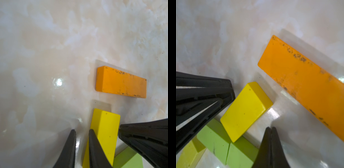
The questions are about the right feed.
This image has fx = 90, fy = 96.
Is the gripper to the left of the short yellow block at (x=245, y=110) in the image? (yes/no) No
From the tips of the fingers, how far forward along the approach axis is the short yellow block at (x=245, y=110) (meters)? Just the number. 0.008
